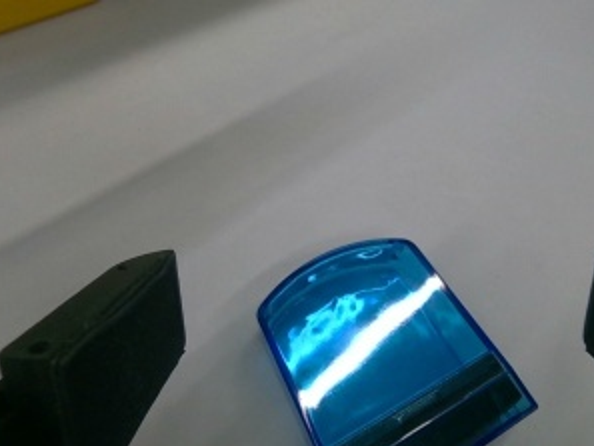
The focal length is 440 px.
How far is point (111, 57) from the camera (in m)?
0.171
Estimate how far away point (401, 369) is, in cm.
10.3
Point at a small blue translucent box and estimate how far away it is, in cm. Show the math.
Pixel: (393, 357)
Edge pixels: (303, 418), (462, 307)
Size in pixels = √((462 − 303)² + (418 − 307)²) = 194 px
Actual size ≈ 4.8 cm
Distance from the camera = focal length × actual size / size in pixels = 440 × 4.8 / 194 = 10.9 cm
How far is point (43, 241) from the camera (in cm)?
13.1
